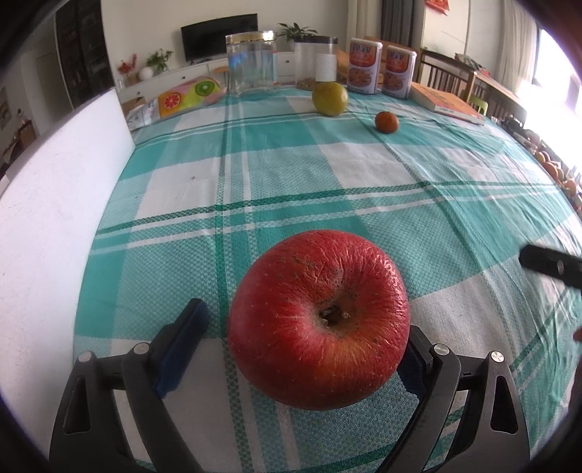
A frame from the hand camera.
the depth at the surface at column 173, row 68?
70.5 inches or so.

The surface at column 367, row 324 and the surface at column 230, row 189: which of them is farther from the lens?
The surface at column 230, row 189 is more distant.

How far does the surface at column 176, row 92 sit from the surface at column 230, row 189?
Straight line: 11.1 inches.

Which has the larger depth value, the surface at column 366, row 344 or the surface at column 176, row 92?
Probably the surface at column 176, row 92.

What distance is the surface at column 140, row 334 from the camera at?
Approximately 4.0 inches.

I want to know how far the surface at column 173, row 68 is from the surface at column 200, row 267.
About 114.8 inches apart.

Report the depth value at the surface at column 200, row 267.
5.2 inches.

